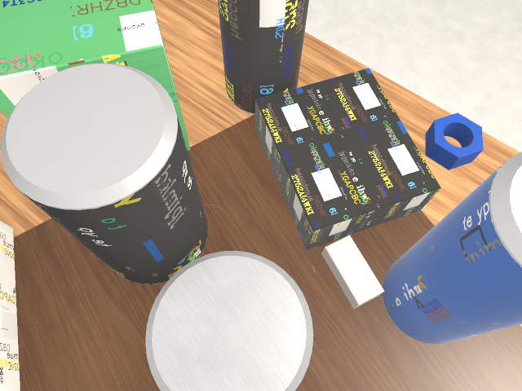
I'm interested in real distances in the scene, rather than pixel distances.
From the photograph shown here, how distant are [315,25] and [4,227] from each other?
5.210 ft

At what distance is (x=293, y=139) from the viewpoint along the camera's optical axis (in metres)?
0.256

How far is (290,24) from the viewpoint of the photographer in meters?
0.232

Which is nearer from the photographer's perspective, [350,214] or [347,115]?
[350,214]

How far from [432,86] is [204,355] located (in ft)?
5.055

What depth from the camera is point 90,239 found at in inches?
6.88

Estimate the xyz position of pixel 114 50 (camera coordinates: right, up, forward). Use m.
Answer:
(-0.071, 0.070, 0.201)

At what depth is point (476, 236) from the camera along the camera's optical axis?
14.2 centimetres

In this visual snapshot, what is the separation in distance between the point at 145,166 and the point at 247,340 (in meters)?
0.106

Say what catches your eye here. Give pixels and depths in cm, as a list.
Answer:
- box (342, 156): 25.1 cm

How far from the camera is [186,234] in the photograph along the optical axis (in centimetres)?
21.2

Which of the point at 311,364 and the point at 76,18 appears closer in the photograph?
the point at 76,18

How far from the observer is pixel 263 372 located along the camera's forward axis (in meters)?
0.199

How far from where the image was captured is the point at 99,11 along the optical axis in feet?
0.696

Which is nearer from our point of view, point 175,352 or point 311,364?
point 175,352

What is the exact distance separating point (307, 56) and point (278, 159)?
11.8cm

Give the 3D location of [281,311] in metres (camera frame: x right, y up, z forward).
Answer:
(0.011, -0.059, 0.212)

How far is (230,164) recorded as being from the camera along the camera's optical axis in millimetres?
287
